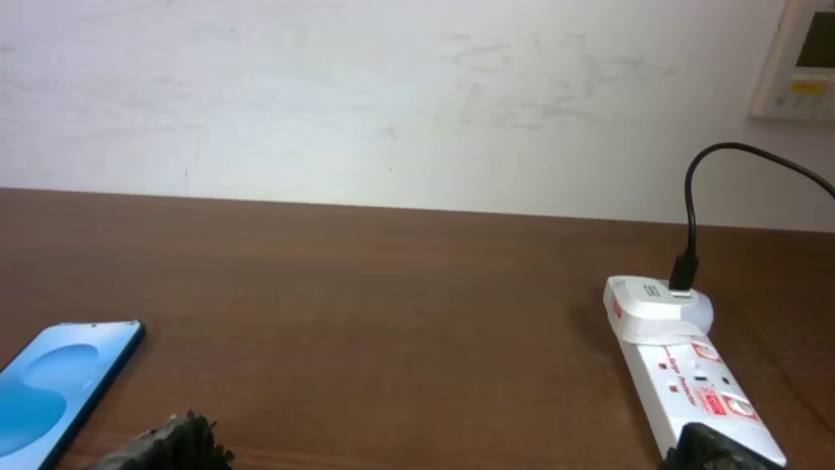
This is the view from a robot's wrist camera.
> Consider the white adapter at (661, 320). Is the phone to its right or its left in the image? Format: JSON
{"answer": "left"}
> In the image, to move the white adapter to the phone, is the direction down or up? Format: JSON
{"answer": "down"}
